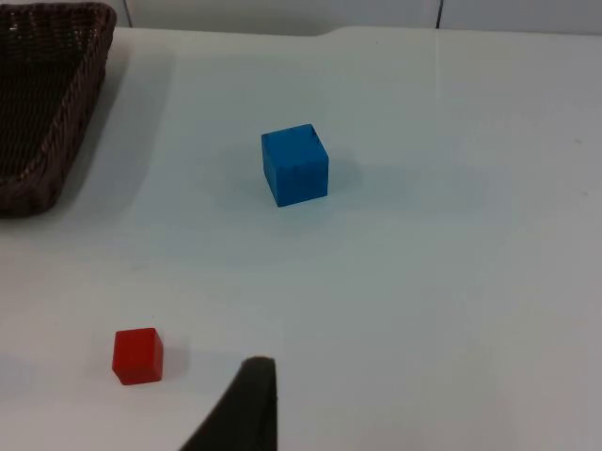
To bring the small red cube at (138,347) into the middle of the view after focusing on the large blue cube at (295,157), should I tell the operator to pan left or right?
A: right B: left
B: left
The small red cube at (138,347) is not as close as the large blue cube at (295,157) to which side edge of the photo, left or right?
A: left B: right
B: right
